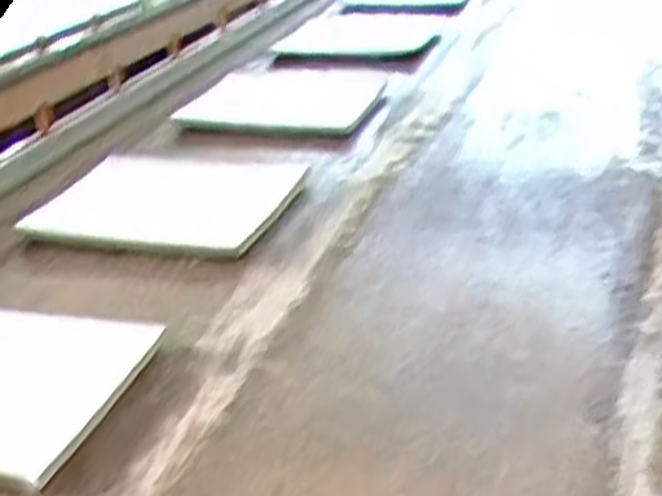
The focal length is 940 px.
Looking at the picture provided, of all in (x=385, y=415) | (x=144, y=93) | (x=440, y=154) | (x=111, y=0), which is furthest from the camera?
(x=111, y=0)

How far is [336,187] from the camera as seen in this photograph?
1105 mm

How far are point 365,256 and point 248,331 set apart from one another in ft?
0.559

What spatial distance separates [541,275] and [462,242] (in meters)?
0.108

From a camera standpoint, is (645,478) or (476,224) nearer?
(645,478)

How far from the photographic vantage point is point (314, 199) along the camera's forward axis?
3.541ft

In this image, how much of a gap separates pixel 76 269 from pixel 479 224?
0.424 m

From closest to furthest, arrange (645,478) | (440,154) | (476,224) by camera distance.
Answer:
(645,478) < (476,224) < (440,154)

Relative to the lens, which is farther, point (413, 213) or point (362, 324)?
point (413, 213)

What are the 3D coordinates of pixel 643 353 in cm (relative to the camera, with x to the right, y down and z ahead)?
(25.4, 8.6, 75.8)

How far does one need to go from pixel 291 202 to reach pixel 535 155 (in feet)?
1.132

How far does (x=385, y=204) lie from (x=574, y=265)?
25.4 cm

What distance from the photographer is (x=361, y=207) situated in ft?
3.479

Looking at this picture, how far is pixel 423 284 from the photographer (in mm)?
882

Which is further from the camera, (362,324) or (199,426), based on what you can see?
(362,324)

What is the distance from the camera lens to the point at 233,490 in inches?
25.78

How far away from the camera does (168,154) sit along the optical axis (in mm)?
1264

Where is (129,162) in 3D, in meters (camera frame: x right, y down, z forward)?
(-0.264, -0.113, 1.245)

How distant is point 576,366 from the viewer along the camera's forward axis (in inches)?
29.16

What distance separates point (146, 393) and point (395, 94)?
2.731 ft

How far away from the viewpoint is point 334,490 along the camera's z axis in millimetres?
642

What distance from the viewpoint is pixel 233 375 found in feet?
2.546

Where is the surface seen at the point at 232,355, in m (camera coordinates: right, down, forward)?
(-0.084, 0.092, 0.801)
